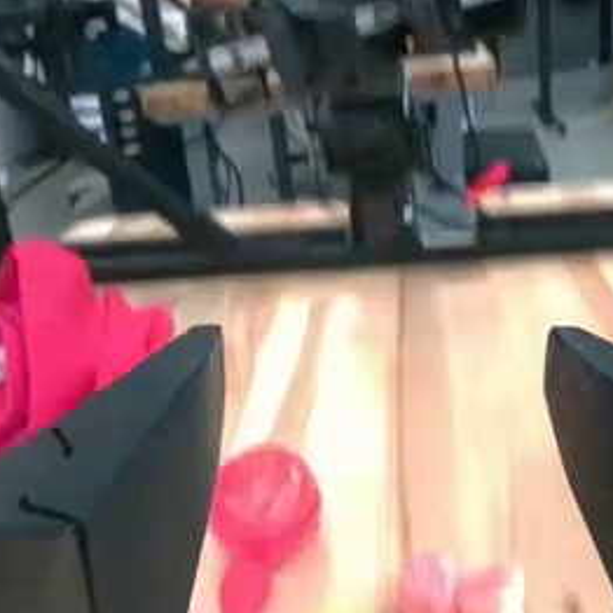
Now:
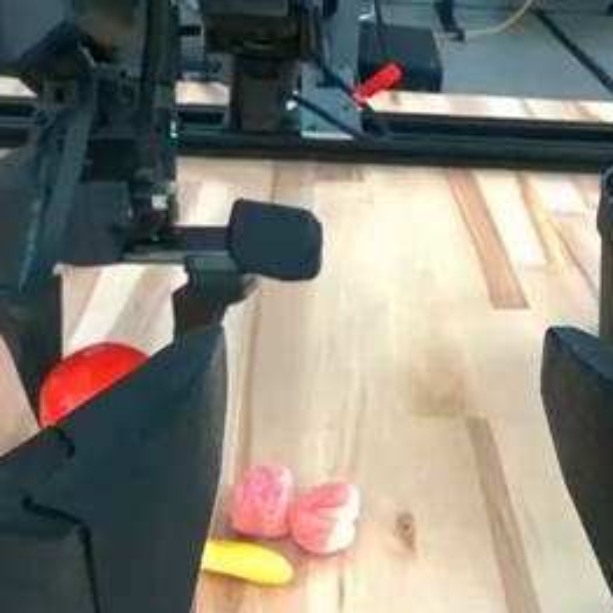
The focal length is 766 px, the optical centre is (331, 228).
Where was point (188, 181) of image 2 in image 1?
[321, 296]
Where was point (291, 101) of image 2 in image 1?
[408, 210]
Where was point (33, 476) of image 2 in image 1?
on the gripper
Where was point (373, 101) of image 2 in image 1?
[486, 200]
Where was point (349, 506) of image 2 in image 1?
[515, 587]
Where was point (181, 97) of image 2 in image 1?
[302, 219]
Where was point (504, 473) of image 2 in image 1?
out of view
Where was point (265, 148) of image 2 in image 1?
[389, 260]
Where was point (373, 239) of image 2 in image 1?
[503, 333]
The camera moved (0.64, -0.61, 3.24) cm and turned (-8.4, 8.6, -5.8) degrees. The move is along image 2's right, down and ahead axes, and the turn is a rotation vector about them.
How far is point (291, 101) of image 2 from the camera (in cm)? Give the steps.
In image 1: (408, 210)
Lens distortion: small
Corrected for the turn = (408, 210) rotated by (8.4, -8.6, 5.8) degrees = (300, 99)
Disparity in x = 300 - 291 = 9 px, too small to triangulate
Estimated depth: about 63.1 cm
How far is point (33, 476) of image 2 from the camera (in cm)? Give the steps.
In image 1: it moves with the camera, so can't triangulate
Estimated depth: about 6.4 cm
